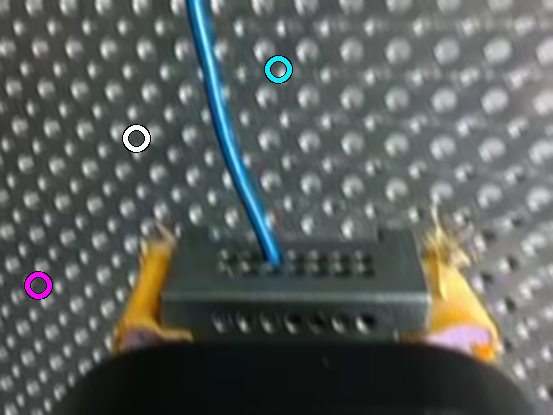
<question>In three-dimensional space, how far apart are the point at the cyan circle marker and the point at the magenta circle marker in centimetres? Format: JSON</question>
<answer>{"estimate_cm": 19.4}</answer>
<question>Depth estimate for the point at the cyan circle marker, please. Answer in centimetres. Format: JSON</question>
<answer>{"estimate_cm": 31.9}</answer>
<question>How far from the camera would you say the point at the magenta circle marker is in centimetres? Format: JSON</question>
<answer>{"estimate_cm": 40.8}</answer>
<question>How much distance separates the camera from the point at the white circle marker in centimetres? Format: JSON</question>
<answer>{"estimate_cm": 35.6}</answer>
